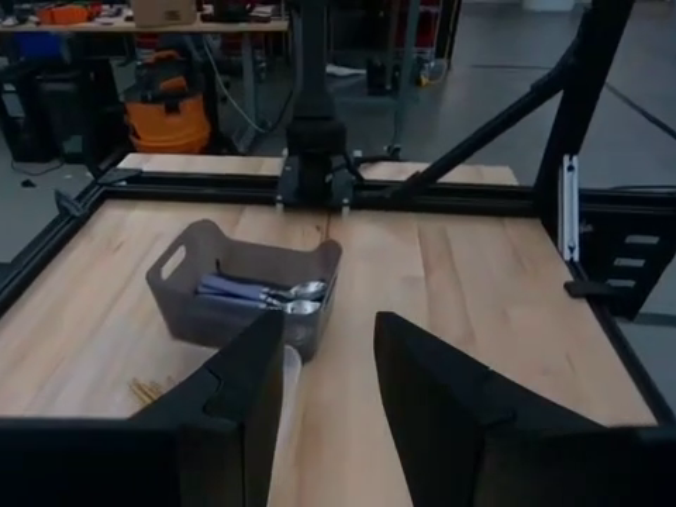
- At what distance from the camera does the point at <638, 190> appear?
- I'd estimate 78.5 centimetres.
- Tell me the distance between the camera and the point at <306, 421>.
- 42.8 centimetres from the camera.
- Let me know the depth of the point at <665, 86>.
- Maybe 417.9 centimetres.
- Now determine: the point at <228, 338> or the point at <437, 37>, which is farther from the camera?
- The point at <437, 37> is farther.
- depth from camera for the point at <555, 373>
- Around 49.5 centimetres.
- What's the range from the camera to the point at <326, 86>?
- It's roughly 67.9 centimetres from the lens.
